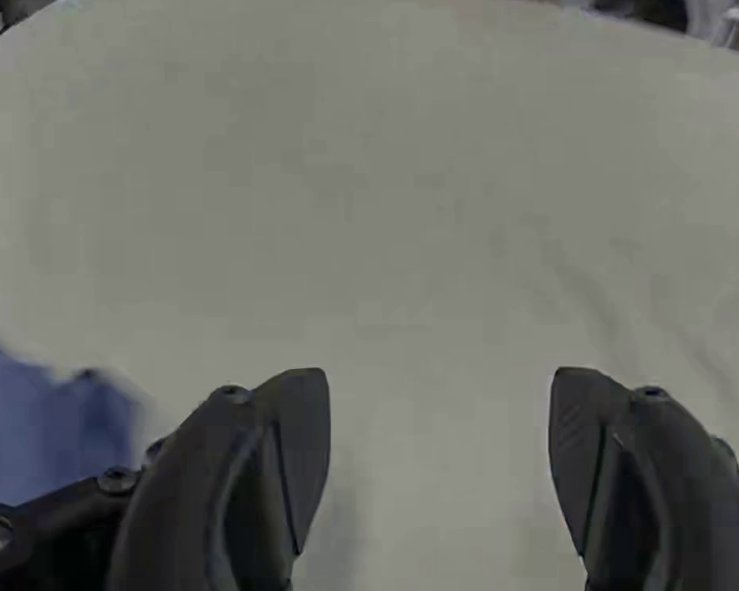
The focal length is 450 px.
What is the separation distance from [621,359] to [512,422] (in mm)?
91

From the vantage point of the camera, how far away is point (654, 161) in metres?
0.41

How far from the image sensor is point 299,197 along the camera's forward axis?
1.098 ft

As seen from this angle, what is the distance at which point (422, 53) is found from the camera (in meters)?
0.50

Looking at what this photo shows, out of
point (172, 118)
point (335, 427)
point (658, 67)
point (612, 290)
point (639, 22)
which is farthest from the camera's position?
point (639, 22)

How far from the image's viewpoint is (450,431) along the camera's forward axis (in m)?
0.25

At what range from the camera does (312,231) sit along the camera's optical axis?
12.51 inches

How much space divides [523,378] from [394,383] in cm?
7.8

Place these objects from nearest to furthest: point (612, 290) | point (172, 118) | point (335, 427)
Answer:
1. point (335, 427)
2. point (612, 290)
3. point (172, 118)

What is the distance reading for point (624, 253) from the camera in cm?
32.4

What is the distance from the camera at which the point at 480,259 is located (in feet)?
1.03

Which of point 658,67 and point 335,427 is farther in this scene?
point 658,67

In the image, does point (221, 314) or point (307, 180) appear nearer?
point (221, 314)

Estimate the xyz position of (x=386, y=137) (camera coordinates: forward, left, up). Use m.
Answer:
(0.388, -0.013, 0.141)

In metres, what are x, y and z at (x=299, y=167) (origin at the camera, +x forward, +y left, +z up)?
(0.353, 0.059, 0.101)

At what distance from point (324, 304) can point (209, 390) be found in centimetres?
8.8

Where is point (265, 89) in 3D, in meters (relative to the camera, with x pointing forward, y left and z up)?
(0.417, 0.111, 0.202)

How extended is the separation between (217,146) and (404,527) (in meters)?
0.32

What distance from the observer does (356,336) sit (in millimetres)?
275

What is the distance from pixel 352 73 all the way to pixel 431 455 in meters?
0.40

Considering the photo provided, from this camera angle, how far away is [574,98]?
0.47 metres

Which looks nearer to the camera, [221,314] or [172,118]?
[221,314]

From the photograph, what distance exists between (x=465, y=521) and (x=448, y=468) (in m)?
0.03
